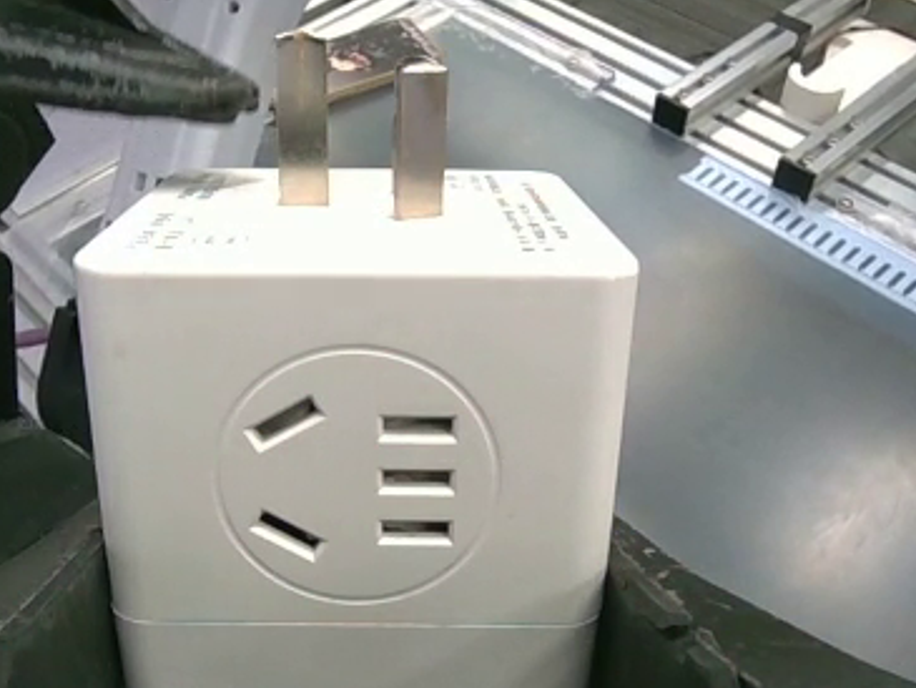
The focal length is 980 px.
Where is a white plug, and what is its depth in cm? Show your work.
Position in the image: (360, 370)
Endpoints: (89, 374), (623, 384)
Apparent span = sqrt((623 - 89)**2 + (384 - 374)**2) = 534 px
True span ~ 5.7 cm
Distance = focal length * true span / apparent span = 980 * 5.7 / 534 = 10.5 cm
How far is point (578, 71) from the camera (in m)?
0.817
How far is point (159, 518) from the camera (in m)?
0.110
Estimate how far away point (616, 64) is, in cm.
82.0
